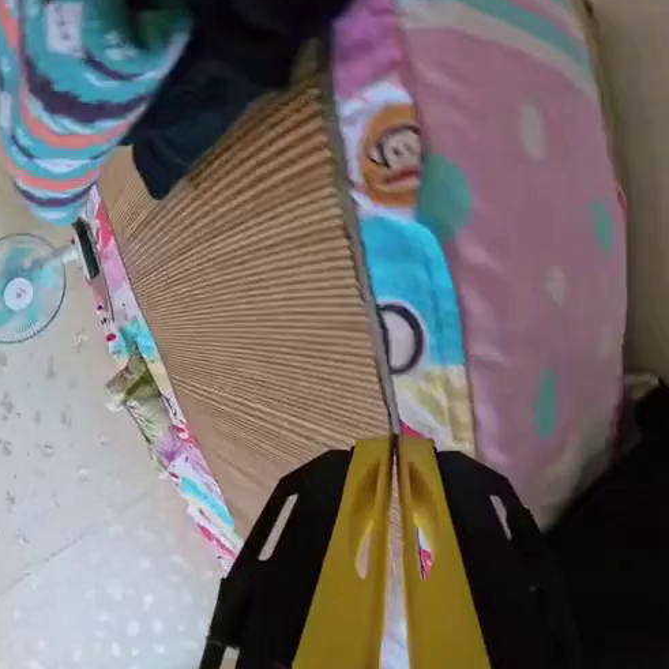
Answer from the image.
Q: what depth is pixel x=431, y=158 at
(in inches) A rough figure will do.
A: 8 in
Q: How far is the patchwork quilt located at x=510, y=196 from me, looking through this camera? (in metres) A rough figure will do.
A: 0.24 m
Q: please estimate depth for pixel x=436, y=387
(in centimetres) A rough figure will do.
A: 26 cm
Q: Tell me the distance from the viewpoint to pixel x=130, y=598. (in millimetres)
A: 1471 mm
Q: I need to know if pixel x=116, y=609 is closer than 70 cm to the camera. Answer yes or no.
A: no
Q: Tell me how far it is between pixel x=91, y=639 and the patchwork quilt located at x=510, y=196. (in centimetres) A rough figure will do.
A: 232 cm
